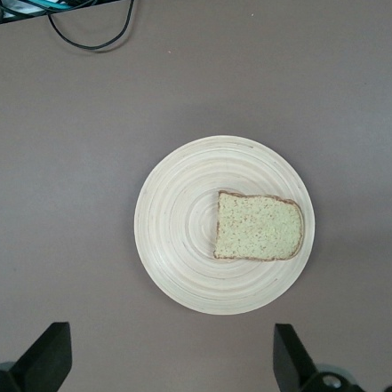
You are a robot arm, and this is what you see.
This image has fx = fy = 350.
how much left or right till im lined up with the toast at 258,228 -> right: 11.8 centimeters
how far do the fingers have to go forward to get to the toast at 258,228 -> 41.2 centimeters
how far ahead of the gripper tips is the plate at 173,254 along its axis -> 43.8 centimeters
